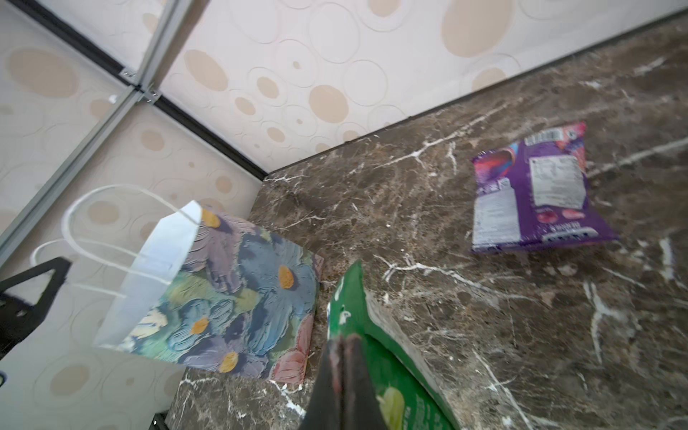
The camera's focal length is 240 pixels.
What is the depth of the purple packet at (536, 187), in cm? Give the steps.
Physical size: about 13.5 cm
Opposite edges: (529, 136), (545, 247)
Apparent size = sqrt((545 - 529)^2 + (247 - 136)^2) = 112 px
Distance from the camera = focal length * physical size / apparent size = 240 * 13.5 / 112 = 28.9 cm
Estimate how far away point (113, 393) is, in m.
0.586
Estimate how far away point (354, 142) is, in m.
0.634
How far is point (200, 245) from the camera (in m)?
0.278
